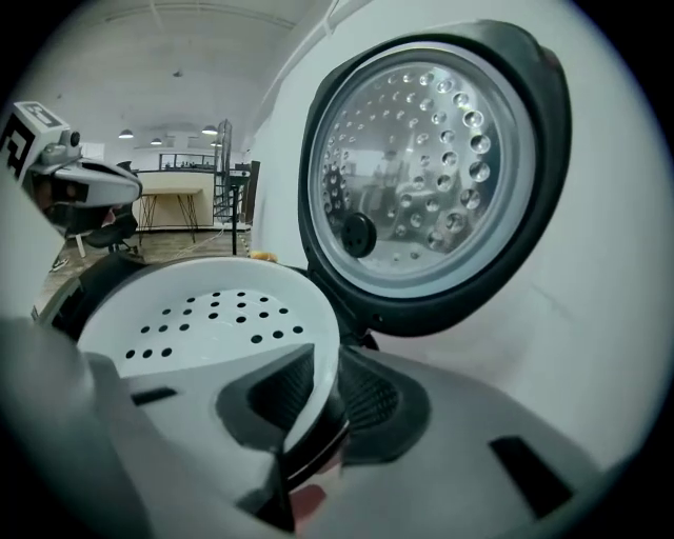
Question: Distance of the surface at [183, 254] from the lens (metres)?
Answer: 1.602 metres

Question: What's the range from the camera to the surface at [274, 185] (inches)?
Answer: 39.3 inches

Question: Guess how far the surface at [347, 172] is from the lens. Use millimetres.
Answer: 159 millimetres

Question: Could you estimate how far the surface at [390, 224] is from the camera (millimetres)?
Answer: 129 millimetres

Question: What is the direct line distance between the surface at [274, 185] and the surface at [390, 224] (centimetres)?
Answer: 110.8 centimetres

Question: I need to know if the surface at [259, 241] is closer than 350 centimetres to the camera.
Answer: yes

